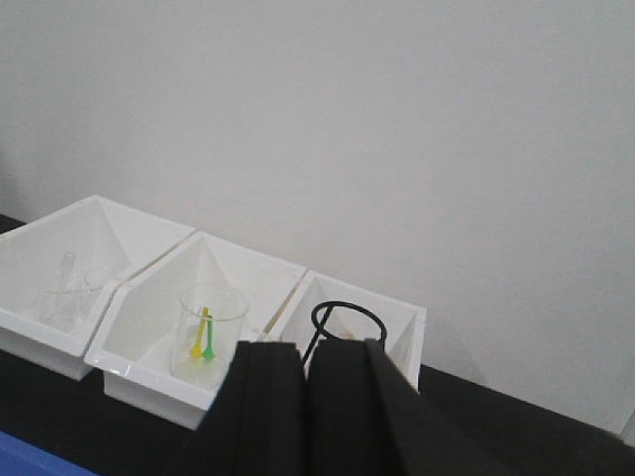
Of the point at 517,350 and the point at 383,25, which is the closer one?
the point at 383,25

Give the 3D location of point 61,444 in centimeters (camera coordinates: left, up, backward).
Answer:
(23.8, -19.2, -51.5)

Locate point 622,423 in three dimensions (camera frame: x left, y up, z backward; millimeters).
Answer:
(-394, -241, -735)

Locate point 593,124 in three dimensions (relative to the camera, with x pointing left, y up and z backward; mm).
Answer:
(-307, 127, -628)

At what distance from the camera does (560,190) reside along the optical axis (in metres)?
0.659

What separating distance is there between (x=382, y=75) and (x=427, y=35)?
0.067m

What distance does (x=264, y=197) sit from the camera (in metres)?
0.757

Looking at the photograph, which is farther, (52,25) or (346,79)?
(52,25)

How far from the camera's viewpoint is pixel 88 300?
69.3 cm

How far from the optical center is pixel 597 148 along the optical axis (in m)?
0.635

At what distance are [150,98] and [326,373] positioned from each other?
28.40 inches

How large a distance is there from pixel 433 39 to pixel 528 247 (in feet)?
0.904

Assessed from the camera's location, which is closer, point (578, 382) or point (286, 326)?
point (286, 326)

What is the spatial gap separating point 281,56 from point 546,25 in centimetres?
30.3

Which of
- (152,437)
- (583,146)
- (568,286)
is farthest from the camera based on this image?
(568,286)

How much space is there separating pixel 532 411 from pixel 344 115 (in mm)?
457

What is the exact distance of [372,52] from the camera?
66.0 cm

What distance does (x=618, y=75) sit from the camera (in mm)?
607

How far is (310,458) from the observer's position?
8.2cm

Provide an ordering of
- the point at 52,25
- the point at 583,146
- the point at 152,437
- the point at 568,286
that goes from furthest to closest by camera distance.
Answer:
the point at 52,25, the point at 568,286, the point at 583,146, the point at 152,437

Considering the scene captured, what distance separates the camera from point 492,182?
2.213 feet

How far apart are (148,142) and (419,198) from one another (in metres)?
0.382

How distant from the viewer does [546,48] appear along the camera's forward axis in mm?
615
